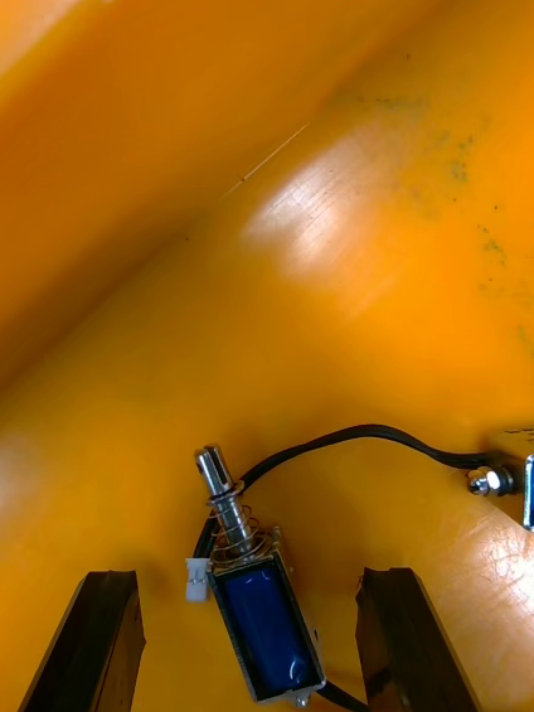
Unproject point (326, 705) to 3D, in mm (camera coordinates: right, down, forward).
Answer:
(14, 82, 117)

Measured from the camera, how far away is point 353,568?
11.2 centimetres

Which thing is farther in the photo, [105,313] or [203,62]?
[105,313]

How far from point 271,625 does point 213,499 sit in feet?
0.089

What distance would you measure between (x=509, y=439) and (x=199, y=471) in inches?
2.49

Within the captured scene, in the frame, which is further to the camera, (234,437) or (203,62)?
(234,437)

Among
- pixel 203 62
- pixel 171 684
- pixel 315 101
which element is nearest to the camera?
pixel 203 62

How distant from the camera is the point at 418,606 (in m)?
0.090

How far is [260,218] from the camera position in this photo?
10.1 centimetres

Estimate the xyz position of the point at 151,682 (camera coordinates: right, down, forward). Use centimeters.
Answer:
(-2.8, 7.8, 11.7)

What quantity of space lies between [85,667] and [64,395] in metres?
0.053

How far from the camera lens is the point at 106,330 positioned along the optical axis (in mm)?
105

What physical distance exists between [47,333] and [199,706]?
0.096 m

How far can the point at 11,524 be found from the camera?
0.367 feet

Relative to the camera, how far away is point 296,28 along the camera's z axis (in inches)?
2.42

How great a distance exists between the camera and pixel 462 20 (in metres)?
0.096

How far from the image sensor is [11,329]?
0.262 ft

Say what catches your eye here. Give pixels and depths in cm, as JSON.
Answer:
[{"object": "yellow bin", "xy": [380, 252], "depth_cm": 10.2}]
